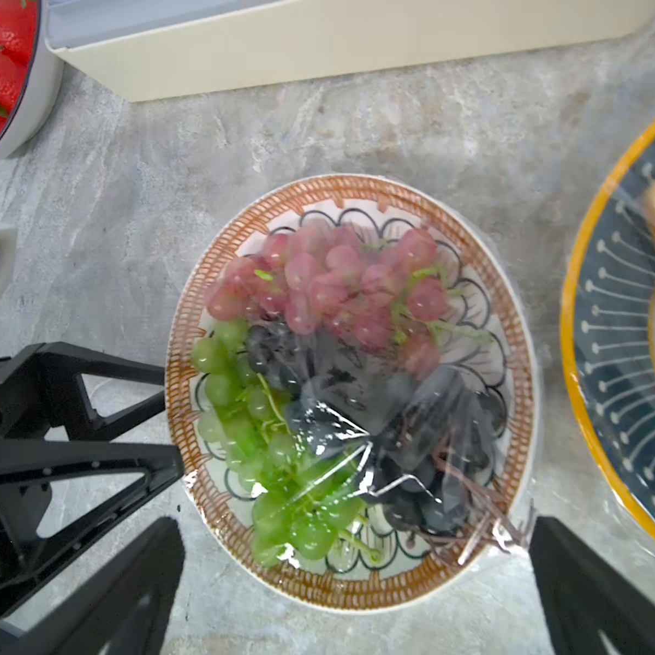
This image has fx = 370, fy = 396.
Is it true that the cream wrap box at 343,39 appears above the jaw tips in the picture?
Yes
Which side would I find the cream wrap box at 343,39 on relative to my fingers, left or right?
Left
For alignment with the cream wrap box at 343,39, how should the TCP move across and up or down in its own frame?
Left by 1.3 centimetres and up by 13.0 centimetres
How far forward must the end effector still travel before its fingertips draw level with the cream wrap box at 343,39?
Approx. 18.5 centimetres
